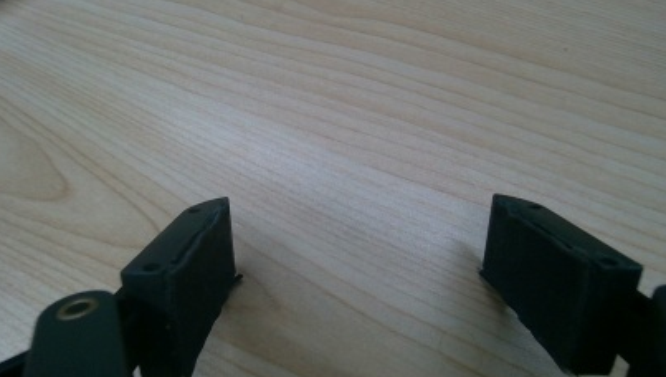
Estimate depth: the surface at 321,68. 0.15 m
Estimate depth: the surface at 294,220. 0.11 m
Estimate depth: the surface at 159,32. 0.16 m
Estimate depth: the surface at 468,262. 0.11 m
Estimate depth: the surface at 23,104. 0.14 m
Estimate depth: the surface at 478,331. 0.10 m
